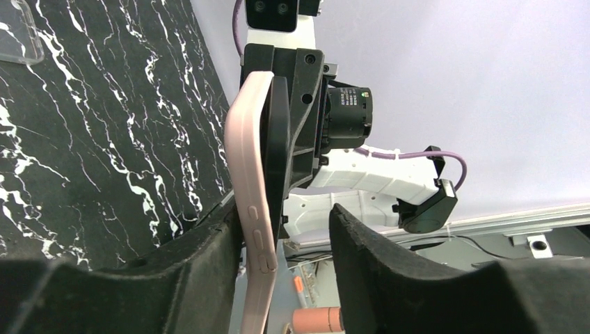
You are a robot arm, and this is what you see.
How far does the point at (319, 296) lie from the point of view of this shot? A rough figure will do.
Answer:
It's about 108cm away.
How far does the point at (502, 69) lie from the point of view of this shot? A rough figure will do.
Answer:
It's about 63cm away.
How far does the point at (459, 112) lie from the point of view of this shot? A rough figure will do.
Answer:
It's about 68cm away.
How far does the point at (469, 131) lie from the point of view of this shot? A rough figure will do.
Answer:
It's about 69cm away.
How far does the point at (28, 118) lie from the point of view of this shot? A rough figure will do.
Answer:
It's about 31cm away.
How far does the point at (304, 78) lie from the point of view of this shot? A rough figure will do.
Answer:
It's about 22cm away.
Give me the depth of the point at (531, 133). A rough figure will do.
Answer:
67cm or so.
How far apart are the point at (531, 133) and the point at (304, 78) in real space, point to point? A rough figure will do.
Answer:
About 69cm.
